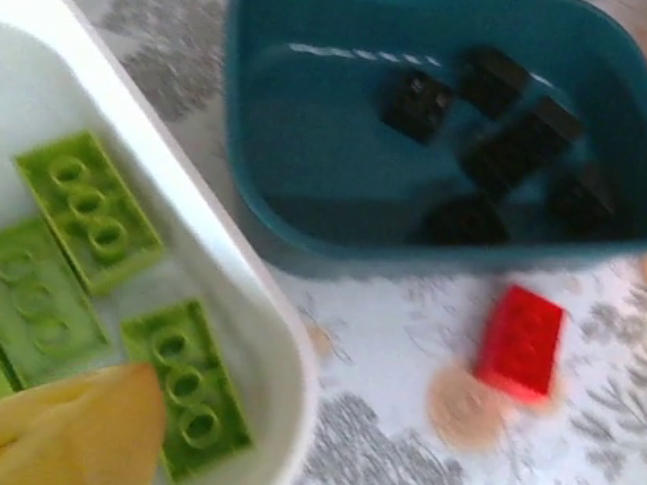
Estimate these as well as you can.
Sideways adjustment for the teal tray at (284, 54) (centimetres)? Left 7.6cm
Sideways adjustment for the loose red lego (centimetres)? Right 4.8cm
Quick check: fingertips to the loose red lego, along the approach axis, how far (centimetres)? 15.9cm
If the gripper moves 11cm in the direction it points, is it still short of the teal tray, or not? Yes
